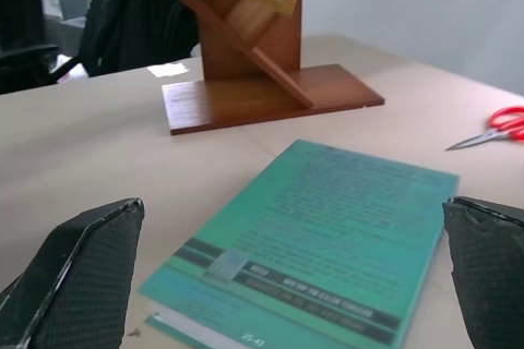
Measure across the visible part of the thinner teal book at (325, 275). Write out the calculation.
True size ≈ 14.9 cm
Endpoints: (199, 232), (413, 305)
Size in pixels = √((413 - 199)² + (305 - 232)²) = 226 px
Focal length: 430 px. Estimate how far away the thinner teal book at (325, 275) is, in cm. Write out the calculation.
Depth = focal length · true size / size in pixels = 430 · 14.9 / 226 = 28.3 cm
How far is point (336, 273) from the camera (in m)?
0.27
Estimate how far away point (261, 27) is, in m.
0.48
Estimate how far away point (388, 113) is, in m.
0.51
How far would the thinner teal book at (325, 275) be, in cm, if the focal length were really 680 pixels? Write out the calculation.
Depth = focal length · true size / size in pixels = 680 · 14.9 / 226 = 44.8 cm
